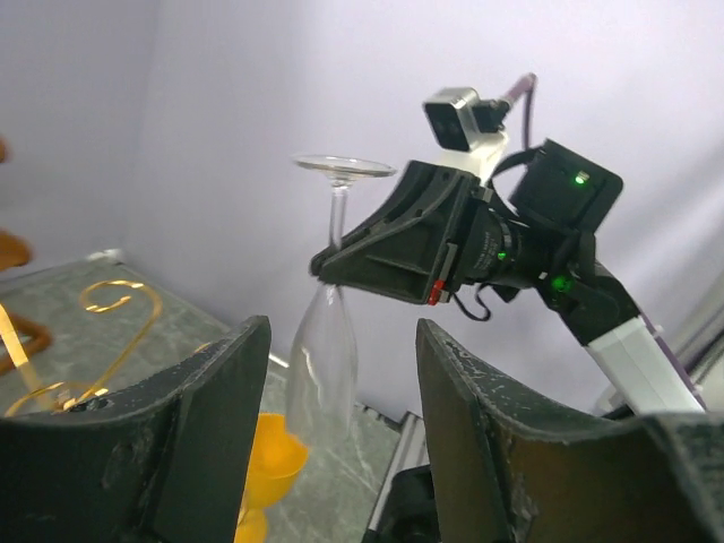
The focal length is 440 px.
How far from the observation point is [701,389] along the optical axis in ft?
2.093

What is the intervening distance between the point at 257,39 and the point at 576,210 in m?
0.611

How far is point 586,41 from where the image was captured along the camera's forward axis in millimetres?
619

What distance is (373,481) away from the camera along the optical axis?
70.5 centimetres

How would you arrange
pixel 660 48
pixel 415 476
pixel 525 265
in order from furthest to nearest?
pixel 660 48
pixel 415 476
pixel 525 265

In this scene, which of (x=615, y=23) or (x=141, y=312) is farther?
(x=141, y=312)

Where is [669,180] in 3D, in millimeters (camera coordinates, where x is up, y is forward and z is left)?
(140, 650, -458)

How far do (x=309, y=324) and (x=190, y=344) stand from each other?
1.877 feet

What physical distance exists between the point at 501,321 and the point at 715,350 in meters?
0.295

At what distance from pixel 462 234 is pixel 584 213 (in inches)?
4.35

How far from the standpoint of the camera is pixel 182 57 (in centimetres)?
77.5

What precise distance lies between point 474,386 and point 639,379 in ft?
1.325

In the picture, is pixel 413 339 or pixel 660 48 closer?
pixel 660 48

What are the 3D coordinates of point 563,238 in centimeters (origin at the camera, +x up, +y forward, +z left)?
(3.0, 36.4, -16.8)

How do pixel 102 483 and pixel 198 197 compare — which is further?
pixel 198 197

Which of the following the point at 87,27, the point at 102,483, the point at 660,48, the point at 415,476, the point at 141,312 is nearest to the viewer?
the point at 102,483

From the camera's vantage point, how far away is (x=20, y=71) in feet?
2.008

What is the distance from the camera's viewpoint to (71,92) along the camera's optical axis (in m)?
0.691

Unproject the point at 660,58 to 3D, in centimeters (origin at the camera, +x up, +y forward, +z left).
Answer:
(29.9, 60.6, -41.5)

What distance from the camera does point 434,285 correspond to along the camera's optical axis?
12.66 inches

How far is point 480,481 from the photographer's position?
83 millimetres

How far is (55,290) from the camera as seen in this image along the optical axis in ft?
2.579

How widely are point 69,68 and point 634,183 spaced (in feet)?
2.870
